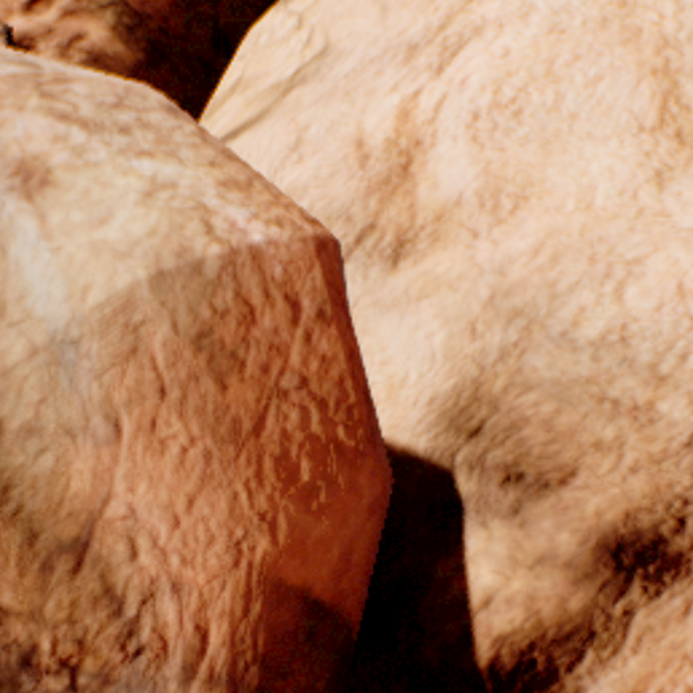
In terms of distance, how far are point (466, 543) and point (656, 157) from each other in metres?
3.02

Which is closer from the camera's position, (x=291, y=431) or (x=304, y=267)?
(x=291, y=431)

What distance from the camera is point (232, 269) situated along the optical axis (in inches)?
140

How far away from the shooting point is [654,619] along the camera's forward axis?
12.8 feet

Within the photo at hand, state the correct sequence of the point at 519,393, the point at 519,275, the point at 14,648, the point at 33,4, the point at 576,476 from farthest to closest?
the point at 33,4, the point at 519,275, the point at 519,393, the point at 576,476, the point at 14,648

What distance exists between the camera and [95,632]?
3240 millimetres

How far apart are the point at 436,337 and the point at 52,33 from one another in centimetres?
466

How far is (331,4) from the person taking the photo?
24.7 ft

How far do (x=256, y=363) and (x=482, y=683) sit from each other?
6.07 ft

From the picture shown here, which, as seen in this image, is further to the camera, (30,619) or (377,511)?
(377,511)

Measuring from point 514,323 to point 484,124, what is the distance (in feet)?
4.91

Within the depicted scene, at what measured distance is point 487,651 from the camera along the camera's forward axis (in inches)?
153

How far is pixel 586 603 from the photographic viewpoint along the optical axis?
3.96 meters

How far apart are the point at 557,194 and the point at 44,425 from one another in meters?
3.39

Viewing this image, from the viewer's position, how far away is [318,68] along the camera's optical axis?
6779mm

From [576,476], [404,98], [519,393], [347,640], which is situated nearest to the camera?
[347,640]

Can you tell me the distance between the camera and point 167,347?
340cm

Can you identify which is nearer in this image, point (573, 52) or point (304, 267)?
point (304, 267)

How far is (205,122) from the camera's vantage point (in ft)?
25.2

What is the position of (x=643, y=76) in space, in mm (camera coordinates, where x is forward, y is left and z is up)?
(6132, -1916, 1686)

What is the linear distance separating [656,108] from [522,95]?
35.5 inches

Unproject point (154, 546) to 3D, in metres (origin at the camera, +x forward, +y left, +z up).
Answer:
(3.29, 0.77, -0.81)

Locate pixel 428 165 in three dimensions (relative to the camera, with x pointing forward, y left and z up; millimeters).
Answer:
(5723, -495, 1079)
